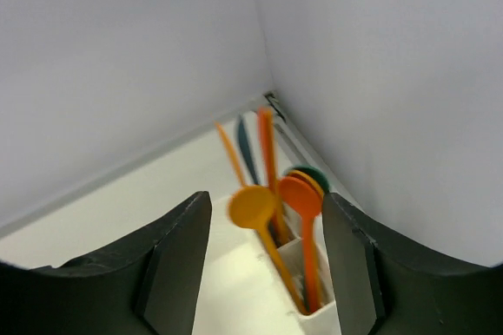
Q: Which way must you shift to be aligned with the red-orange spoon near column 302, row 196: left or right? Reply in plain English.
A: To reach the red-orange spoon near column 302, row 196, the hand has to go right.
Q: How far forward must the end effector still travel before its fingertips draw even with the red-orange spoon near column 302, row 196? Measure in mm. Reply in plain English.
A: Along where the gripper points, the separation between its tips and the red-orange spoon near column 302, row 196 is 65 millimeters.
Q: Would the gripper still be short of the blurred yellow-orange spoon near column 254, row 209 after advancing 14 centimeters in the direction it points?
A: no
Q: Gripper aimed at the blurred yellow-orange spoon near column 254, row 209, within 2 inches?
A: no
